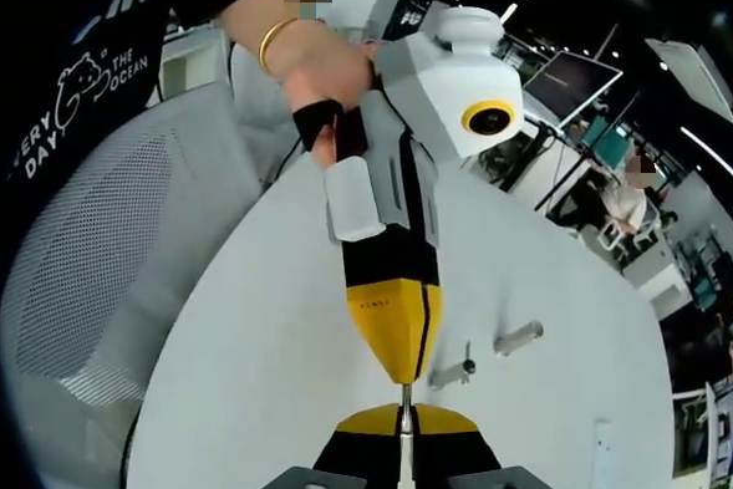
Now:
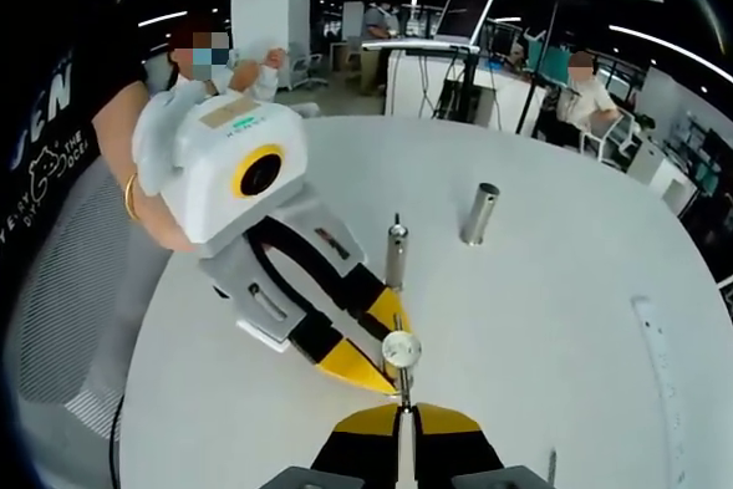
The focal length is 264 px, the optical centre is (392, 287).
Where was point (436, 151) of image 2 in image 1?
[493, 234]
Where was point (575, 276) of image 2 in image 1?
[563, 396]
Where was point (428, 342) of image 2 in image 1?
hidden
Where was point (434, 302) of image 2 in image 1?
[462, 403]
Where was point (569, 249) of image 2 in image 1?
[567, 370]
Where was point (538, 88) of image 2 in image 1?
[585, 162]
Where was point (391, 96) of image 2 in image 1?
hidden
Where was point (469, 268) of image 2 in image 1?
[494, 377]
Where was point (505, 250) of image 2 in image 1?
[522, 364]
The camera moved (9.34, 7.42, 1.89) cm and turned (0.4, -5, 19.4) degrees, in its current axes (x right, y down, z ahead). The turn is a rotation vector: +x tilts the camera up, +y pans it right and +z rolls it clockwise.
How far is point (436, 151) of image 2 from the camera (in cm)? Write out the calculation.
Match in image 1: (493, 234)
Lens distortion: too large to triangulate
Depth ≈ 37.3 cm
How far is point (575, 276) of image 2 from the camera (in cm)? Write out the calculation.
Match in image 1: (563, 396)
Lens distortion: too large to triangulate
Depth ≈ 24.6 cm
